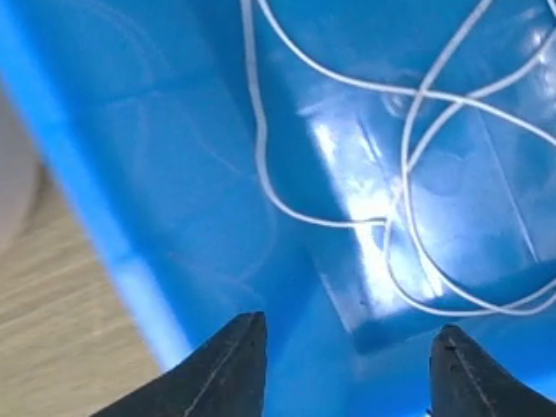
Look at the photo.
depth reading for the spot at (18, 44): 17 centimeters.
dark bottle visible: No.
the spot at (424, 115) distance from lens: 26 centimeters.
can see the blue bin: Yes.
